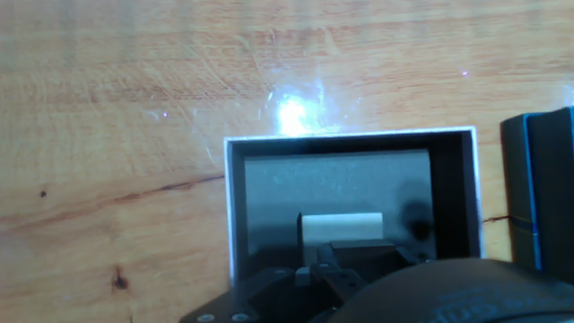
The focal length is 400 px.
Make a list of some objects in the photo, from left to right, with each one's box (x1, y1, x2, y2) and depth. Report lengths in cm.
- open black box: [224, 127, 485, 286]; 29.9 cm
- dark blue box: [501, 108, 574, 284]; 27.3 cm

